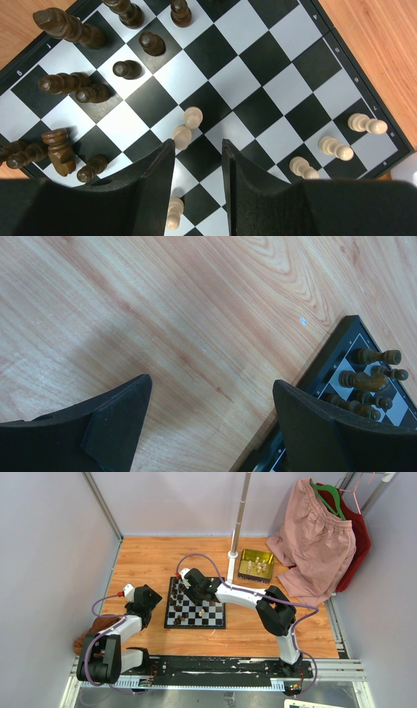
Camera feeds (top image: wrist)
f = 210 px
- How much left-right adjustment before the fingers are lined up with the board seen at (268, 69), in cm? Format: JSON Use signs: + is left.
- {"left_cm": -6}
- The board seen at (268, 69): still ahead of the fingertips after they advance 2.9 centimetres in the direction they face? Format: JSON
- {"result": true}
